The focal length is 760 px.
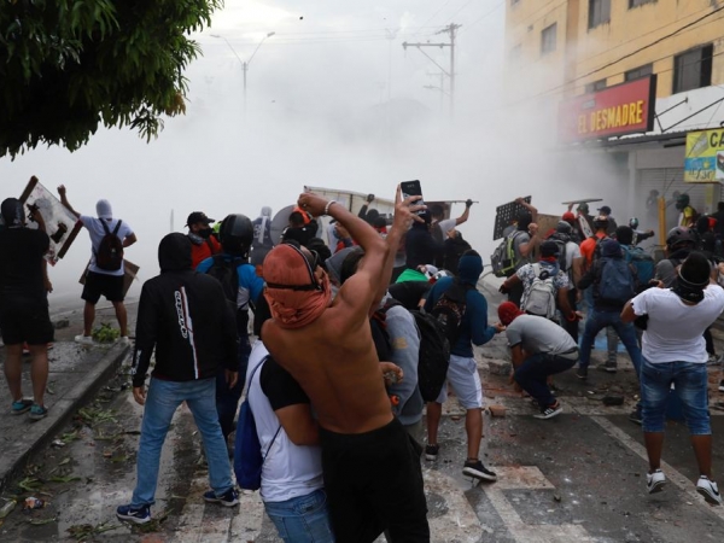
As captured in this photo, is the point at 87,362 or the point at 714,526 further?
the point at 87,362

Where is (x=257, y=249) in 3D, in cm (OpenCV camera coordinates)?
(-139, -30, 1018)

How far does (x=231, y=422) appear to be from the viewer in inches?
221

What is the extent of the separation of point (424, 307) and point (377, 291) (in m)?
3.01

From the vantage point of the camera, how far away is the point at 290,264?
2644mm

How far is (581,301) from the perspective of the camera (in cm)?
963

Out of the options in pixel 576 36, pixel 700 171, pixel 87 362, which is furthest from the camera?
pixel 576 36

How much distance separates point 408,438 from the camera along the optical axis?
2.88m

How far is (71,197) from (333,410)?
90.3ft

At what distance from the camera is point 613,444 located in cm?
622

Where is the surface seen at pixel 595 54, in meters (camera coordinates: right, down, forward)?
(8.27, -7.67, 27.03)

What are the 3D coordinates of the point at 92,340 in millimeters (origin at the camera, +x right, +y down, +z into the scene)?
(-3189, 821, 9006)

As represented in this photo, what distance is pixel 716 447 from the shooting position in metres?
6.24

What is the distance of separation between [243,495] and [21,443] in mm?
1842

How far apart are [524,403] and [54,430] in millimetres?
4199

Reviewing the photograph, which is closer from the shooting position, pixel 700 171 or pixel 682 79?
pixel 700 171

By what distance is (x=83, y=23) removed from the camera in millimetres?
4612

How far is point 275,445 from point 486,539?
218cm

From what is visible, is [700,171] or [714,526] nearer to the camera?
[714,526]

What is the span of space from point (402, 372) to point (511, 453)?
3256mm

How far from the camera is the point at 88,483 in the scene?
530cm

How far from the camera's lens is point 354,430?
8.82ft

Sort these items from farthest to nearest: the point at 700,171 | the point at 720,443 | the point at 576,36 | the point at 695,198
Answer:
the point at 576,36
the point at 695,198
the point at 700,171
the point at 720,443
